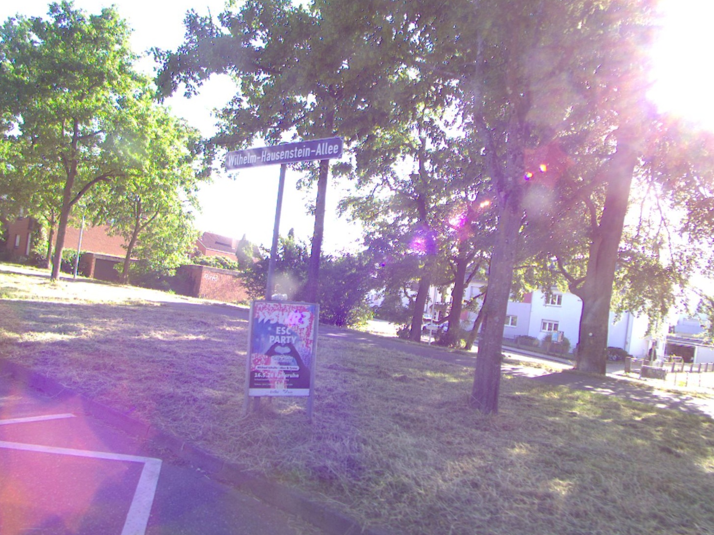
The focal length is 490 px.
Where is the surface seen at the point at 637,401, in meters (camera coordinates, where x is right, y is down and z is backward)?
(5.96, 2.76, -10.46)

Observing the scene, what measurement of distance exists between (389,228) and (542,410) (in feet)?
76.4

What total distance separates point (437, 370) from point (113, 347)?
620cm

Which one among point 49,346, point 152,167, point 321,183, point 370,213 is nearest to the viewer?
point 49,346

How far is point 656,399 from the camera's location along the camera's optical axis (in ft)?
38.1

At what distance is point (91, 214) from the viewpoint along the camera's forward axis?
35332 millimetres

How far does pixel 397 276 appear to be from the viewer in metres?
23.3

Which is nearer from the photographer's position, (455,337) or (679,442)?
(679,442)

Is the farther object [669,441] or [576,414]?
[576,414]

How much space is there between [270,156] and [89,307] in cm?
1143

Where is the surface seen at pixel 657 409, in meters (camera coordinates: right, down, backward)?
(5.99, 2.73, -9.81)

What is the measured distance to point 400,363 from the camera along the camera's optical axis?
33.8 feet

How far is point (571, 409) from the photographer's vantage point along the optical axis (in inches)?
323

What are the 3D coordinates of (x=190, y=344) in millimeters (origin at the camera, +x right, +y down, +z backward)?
(-3161, 1397, -9023)

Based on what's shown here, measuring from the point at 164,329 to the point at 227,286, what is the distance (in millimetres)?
23965

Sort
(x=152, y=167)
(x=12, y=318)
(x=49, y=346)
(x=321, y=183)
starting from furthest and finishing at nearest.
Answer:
(x=152, y=167) → (x=321, y=183) → (x=12, y=318) → (x=49, y=346)

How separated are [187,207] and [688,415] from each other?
85.5ft

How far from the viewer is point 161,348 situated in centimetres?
802

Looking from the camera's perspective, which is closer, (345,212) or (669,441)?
(669,441)

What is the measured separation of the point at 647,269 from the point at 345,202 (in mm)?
12824

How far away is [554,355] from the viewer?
39.6 meters

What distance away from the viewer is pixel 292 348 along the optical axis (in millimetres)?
4697

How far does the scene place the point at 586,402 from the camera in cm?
950
